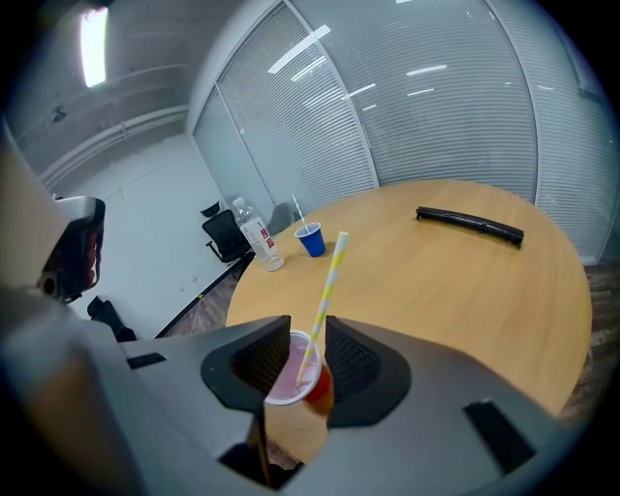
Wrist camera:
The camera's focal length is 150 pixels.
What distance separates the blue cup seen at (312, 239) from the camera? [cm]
37.7
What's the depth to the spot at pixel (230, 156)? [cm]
152.2
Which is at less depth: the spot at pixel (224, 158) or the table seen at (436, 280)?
table seen at (436, 280)
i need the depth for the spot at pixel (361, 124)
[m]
0.715
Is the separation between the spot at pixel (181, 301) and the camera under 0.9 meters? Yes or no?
No
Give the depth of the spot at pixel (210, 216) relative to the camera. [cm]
217.1
